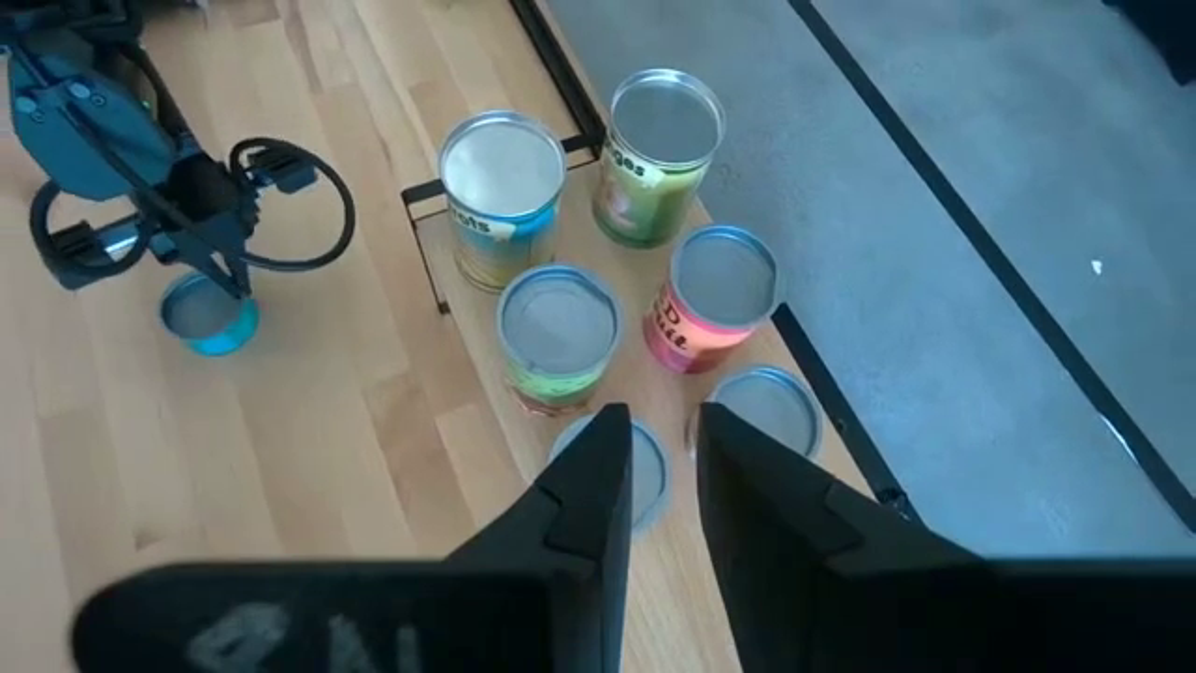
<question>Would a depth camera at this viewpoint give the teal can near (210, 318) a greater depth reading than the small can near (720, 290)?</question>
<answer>yes</answer>
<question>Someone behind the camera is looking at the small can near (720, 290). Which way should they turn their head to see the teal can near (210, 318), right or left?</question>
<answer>left</answer>
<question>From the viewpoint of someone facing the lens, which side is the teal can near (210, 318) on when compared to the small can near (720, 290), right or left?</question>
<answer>right</answer>
